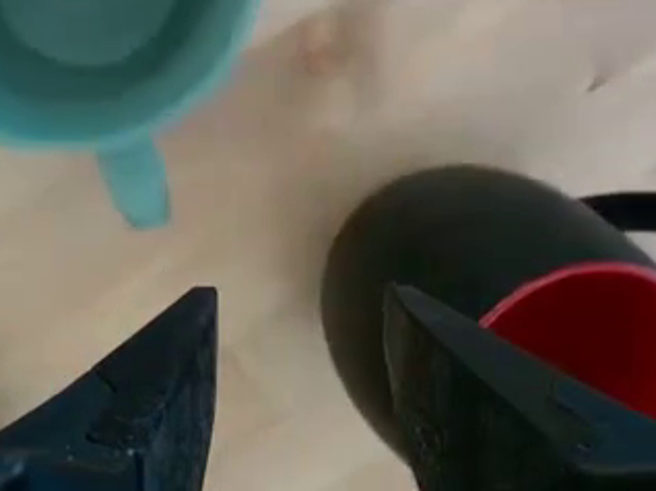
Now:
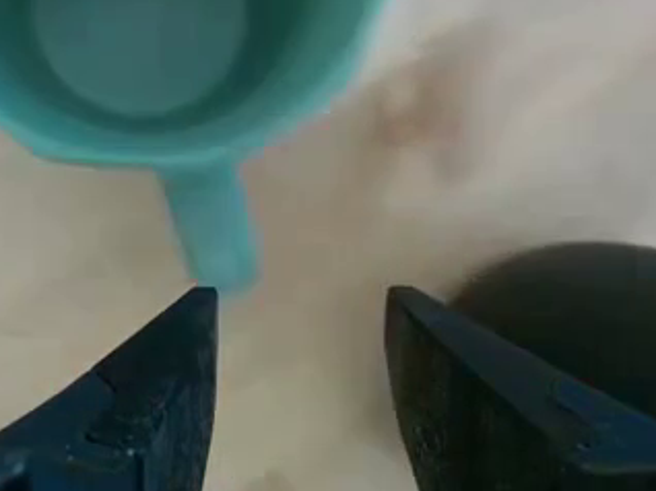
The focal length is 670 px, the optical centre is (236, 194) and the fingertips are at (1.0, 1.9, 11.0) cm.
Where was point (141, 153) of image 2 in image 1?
[74, 139]
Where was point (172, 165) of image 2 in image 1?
[101, 147]
